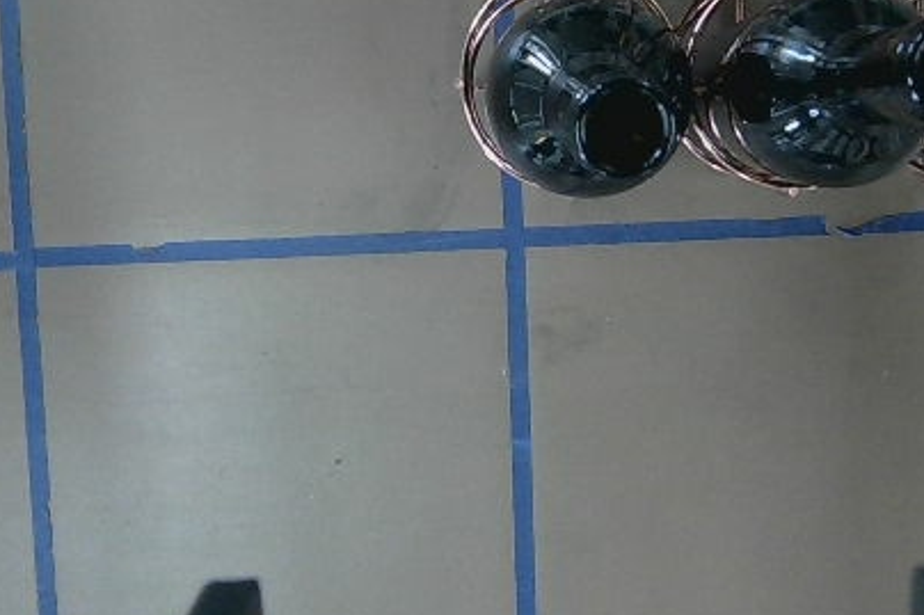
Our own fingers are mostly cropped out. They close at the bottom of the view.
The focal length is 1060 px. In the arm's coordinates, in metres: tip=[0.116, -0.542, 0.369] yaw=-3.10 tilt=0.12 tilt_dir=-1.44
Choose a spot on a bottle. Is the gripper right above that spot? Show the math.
Bottle: pixel (591, 90)
Spot straight below the gripper: (537, 325)
Error right in the picture ≈ 0.011 m
Error up in the picture ≈ 0.087 m
Picture right, in the arm's axes = (cos(yaw), sin(yaw)) = (cos(-3.10), sin(-3.10)) = (-0.999, -0.042)
Picture up, in the arm's axes = (-sin(yaw), cos(yaw)) = (0.042, -0.999)
Move = error right × picture right + error up × picture up = 0.011 × (-0.999, -0.042) + 0.087 × (0.042, -0.999) = (-0.007, -0.087) m
New position = tip + move = (0.116, -0.542) + (-0.007, -0.087) = (0.109, -0.629) m
Distance to move = √((-0.007)² + (-0.087)²) = 0.087 m
Lined up (within 0.02 m)? 0.087 ≥ 0.02, so no
